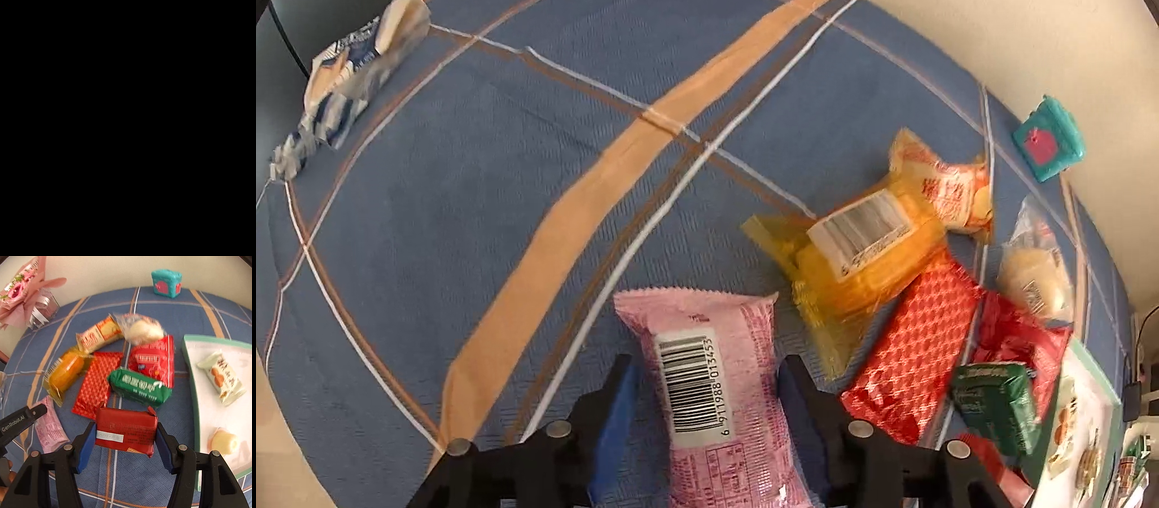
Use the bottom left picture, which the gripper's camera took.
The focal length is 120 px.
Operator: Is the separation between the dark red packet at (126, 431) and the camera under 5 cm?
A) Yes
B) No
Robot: B)
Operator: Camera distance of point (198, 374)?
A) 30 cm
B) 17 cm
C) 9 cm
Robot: B)
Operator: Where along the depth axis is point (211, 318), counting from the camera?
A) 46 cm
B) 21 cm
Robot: B)
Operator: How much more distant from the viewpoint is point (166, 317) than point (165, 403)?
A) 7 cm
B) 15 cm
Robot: A)
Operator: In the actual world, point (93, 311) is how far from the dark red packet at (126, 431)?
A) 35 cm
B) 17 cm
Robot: A)
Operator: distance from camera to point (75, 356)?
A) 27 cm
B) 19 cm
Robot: B)
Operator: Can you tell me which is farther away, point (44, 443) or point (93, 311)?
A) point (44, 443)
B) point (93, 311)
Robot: B)
